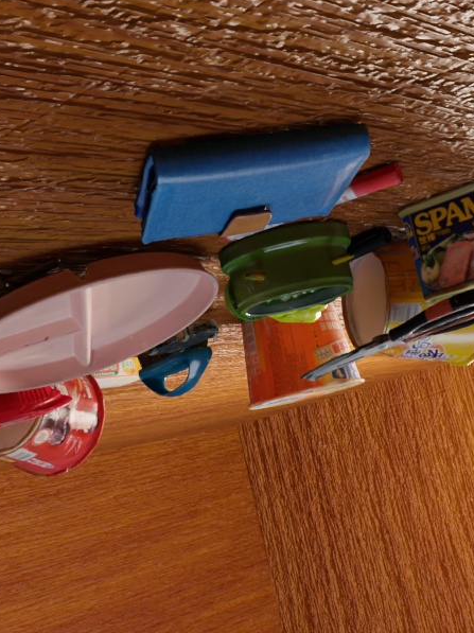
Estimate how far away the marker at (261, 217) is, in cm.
71.5
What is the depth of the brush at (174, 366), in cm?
121.5
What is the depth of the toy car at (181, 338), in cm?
111.4
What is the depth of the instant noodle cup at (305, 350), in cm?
123.0
